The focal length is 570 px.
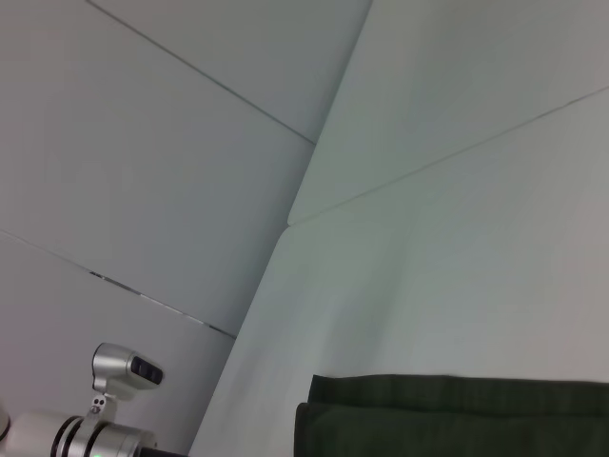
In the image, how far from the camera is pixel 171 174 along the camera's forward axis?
1.000 metres

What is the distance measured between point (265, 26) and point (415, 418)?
2.802 ft

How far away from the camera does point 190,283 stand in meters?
1.000

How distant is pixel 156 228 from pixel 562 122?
691 millimetres

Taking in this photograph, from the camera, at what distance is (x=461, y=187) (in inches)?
22.53

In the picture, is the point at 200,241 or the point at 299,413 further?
the point at 200,241

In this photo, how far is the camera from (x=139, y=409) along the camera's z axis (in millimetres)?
942

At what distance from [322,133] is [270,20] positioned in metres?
0.239

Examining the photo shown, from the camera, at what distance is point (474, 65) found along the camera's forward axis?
677 millimetres

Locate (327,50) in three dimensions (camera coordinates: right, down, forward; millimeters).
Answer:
(35, -361, 1158)

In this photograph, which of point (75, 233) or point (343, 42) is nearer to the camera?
point (75, 233)

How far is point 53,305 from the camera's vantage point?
904 millimetres

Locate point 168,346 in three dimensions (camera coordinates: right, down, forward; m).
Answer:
(-0.237, 0.193, 0.975)

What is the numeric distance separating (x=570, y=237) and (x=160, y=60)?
798 millimetres

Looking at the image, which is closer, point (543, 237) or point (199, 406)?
point (543, 237)

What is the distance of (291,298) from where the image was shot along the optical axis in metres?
0.827

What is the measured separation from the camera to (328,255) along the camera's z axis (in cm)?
78.2

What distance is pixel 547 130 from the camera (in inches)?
19.54

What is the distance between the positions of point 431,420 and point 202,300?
2.077ft

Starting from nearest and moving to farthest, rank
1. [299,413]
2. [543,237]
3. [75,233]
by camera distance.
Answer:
[543,237] → [299,413] → [75,233]

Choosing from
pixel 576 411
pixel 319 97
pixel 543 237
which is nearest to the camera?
pixel 576 411

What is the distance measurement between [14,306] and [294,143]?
550mm

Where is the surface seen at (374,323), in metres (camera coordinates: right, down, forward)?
(0.066, 0.094, 0.592)
